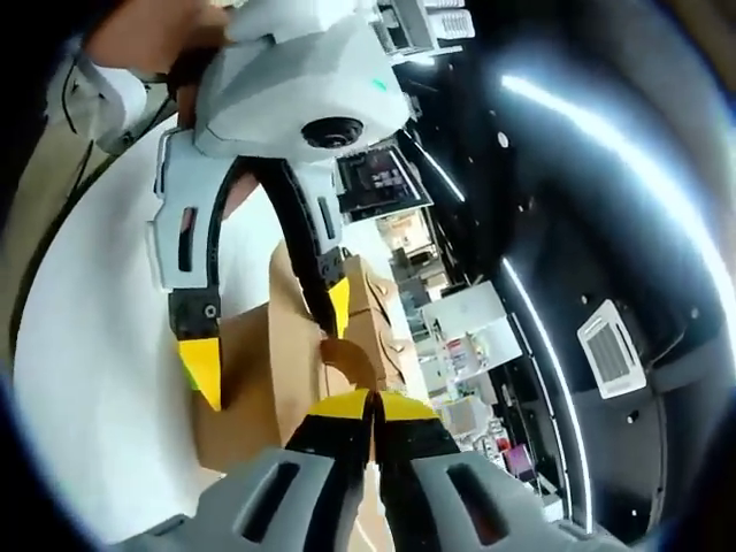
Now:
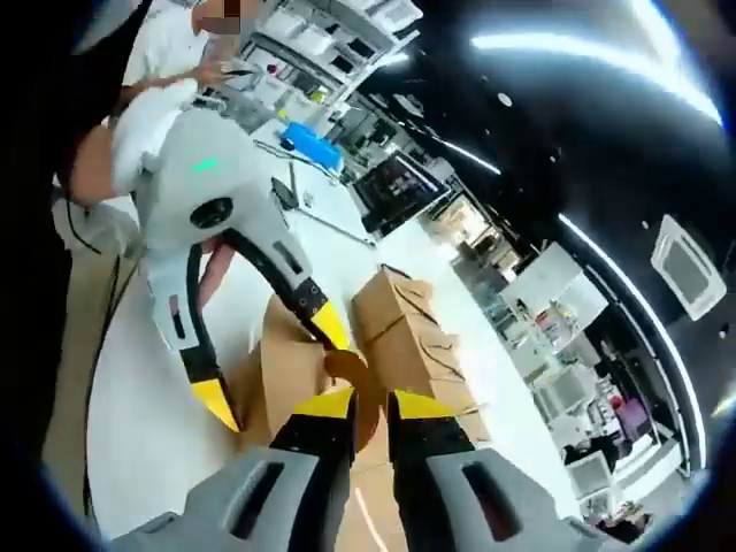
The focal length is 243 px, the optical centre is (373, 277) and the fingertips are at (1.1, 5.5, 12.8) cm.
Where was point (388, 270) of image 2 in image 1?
[362, 259]
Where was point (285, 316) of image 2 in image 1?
[290, 280]
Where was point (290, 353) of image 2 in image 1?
[293, 327]
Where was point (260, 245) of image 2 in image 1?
[307, 193]
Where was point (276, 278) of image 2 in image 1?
[306, 236]
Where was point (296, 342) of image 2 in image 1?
[298, 314]
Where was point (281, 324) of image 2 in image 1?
[285, 288]
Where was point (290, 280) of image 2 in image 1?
[321, 243]
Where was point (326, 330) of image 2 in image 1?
[336, 310]
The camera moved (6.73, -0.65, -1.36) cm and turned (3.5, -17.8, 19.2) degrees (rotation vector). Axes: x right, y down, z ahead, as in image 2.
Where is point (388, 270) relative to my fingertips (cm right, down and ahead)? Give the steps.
In image 1: (362, 259)
Lens distortion: small
With the camera's turn undone = (362, 259) rotated by (-3.5, 17.8, -19.2) degrees = (434, 265)
Disparity in x = 434 - 388 = 46 px
Pixels from centre = 434 - 373 = 61 px
Depth = (focal length * move right - pixels from centre * move ahead) / disparity = (243 * 6.73 - 61 * (-1.36)) / 46 = (1635.39 - (-82.96)) / 46 = 1718.35 / 46 = 37.4 cm
Right of the camera = (x - centre x) * depth / focal length = (388 - 373) * 37.4 / 243 = 2.3 cm
Down from the camera = (y - centre y) * depth / focal length = (270 - 277) * 37.4 / 243 = -1.1 cm
From the fingertips = (right, down, depth) - fingertips = (2.3, -1.1, 37.4) - (1.1, 5.5, 12.8) = (1.2, -6.6, 24.6) cm
Would the fingertips close on that exact spot? no
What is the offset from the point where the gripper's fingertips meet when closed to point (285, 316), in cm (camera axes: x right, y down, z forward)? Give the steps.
In image 1: (290, 280)
Lens distortion: small
With the camera's turn undone = (290, 280) rotated by (-3.5, 17.8, -19.2) degrees = (375, 308)
Disparity in x = 375 - 285 = 90 px
Pixels from centre = 375 - 373 = 2 px
Depth = (focal length * move right - pixels from centre * move ahead) / disparity = (243 * 6.73 - 2 * (-1.36)) / 90 = (1635.39 - (-2.72)) / 90 = 1638.11 / 90 = 18.2 cm
Right of the camera ~ -7.0 cm
Down from the camera ~ 3.1 cm
From the fingertips = (right, down, depth) - fingertips = (-7.0, 3.1, 18.2) - (1.1, 5.5, 12.8) = (-8.1, -2.4, 5.4) cm
Would the fingertips close on that exact spot? no
